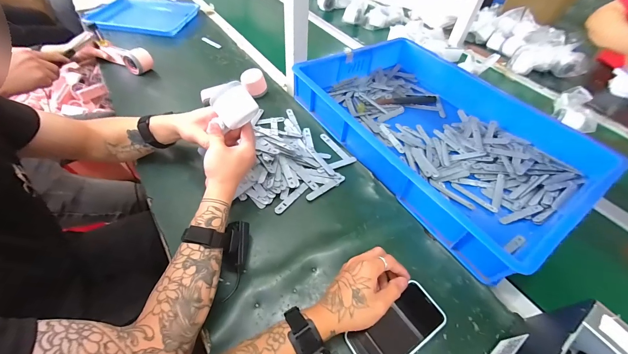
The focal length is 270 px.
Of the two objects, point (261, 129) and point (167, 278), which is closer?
point (167, 278)

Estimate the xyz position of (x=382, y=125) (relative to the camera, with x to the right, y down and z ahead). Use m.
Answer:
(0.165, -0.124, 0.659)

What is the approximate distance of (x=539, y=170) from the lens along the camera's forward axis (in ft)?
1.889

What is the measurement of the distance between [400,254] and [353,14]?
0.928 metres

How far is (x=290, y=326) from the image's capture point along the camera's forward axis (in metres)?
0.340

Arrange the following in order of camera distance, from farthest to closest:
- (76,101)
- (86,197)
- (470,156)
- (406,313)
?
(76,101) > (406,313) > (86,197) > (470,156)

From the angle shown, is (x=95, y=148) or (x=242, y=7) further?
(x=242, y=7)

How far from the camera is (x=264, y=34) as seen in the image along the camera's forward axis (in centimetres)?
172.3

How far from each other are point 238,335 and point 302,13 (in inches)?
23.83

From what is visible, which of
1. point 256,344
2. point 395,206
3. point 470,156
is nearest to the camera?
point 256,344

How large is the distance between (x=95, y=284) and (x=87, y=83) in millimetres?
1005

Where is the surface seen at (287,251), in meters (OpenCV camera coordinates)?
(-0.045, 0.128, 0.467)

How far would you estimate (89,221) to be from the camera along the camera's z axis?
0.725 metres

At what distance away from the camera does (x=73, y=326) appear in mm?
278

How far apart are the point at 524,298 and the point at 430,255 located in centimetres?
14.3

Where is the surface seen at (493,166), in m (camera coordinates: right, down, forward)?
(0.388, -0.023, 0.588)

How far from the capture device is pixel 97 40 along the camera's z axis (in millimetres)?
736

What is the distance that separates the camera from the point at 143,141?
1.684ft

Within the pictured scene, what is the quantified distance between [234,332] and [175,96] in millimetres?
623

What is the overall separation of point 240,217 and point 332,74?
454 mm

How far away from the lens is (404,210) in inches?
20.10

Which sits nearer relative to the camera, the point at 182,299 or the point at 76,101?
the point at 182,299

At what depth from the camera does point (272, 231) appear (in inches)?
19.27
